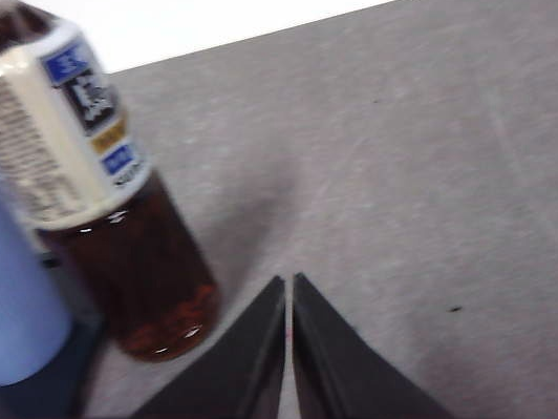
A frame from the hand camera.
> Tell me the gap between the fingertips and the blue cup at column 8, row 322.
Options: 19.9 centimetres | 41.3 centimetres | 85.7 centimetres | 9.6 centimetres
19.9 centimetres
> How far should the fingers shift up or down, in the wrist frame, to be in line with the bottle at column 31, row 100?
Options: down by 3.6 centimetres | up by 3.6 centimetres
up by 3.6 centimetres
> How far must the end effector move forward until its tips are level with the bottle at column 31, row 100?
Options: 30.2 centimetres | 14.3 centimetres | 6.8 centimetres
6.8 centimetres
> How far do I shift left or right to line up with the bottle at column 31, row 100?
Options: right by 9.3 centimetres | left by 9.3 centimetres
left by 9.3 centimetres
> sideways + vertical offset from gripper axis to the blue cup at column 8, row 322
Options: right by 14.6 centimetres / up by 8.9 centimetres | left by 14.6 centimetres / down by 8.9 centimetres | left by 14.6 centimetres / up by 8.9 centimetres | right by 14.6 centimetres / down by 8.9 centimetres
left by 14.6 centimetres / down by 8.9 centimetres
